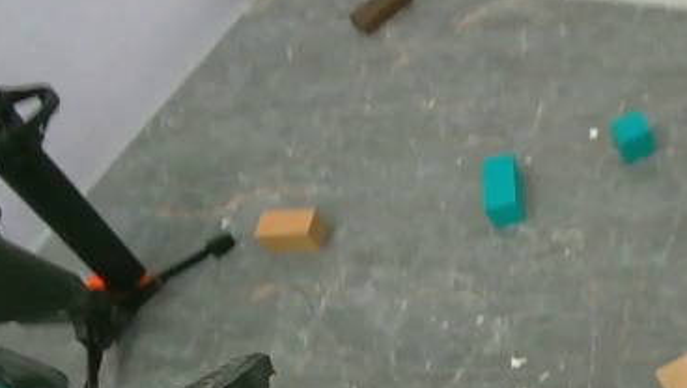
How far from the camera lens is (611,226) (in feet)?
1.812

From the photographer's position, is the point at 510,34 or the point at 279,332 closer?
the point at 279,332

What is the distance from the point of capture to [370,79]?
77.5 centimetres

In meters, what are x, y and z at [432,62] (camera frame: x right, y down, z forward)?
(0.083, -0.120, 0.754)

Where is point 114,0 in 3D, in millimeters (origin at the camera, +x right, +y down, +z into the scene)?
(-227, -195, 917)

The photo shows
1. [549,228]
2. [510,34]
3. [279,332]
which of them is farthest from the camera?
[510,34]

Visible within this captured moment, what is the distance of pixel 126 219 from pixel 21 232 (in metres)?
0.130

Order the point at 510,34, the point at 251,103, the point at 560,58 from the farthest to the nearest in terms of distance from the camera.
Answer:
the point at 251,103
the point at 510,34
the point at 560,58

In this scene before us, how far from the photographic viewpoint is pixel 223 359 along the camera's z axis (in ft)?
2.083

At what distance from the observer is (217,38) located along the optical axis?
0.933 meters

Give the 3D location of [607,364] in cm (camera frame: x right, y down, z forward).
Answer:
(16.7, 10.8, 48.7)

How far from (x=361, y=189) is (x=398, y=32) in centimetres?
19.5

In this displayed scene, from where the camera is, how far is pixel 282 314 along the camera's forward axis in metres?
0.638

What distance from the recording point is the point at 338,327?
0.605 metres

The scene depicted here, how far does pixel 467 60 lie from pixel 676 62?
0.190m

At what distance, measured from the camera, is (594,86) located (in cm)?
64.6

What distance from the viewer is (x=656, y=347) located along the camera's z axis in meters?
0.478

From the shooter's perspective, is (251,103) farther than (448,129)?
Yes

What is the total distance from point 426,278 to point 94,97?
18.68 inches

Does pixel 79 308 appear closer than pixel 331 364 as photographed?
Yes

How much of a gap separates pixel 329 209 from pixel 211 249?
104 millimetres

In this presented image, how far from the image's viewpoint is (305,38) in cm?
86.4
